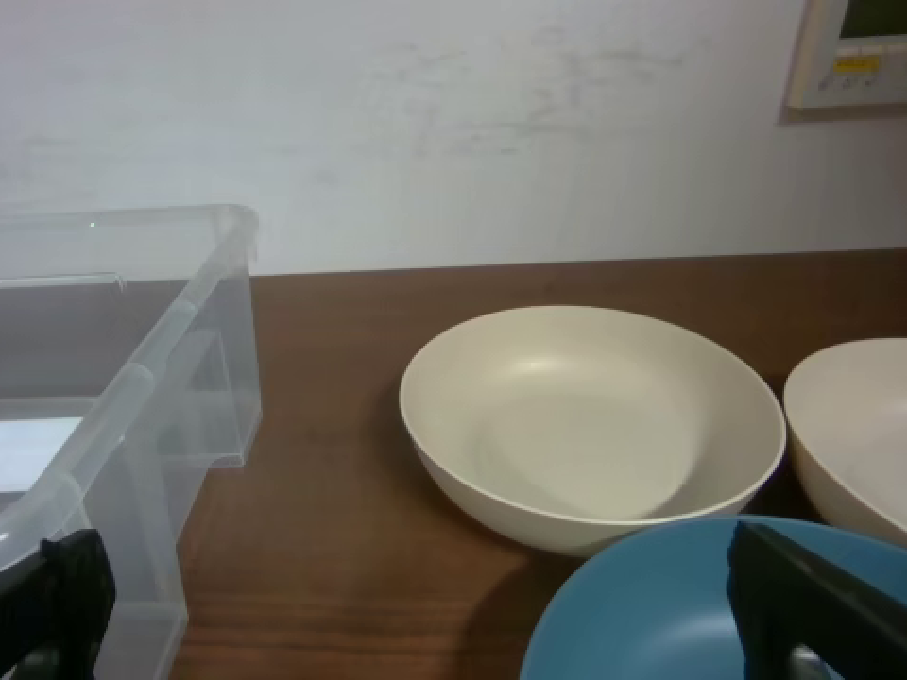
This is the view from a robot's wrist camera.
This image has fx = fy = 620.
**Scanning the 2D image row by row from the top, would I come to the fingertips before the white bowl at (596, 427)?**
no

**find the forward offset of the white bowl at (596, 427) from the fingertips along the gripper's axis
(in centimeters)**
25.5

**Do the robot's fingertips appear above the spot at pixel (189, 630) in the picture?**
yes

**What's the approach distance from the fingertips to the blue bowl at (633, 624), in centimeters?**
10.5

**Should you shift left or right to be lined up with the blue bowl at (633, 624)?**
right

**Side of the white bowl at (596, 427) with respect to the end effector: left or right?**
right

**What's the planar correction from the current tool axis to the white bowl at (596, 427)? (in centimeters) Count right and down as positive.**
(11.8, 14.0)

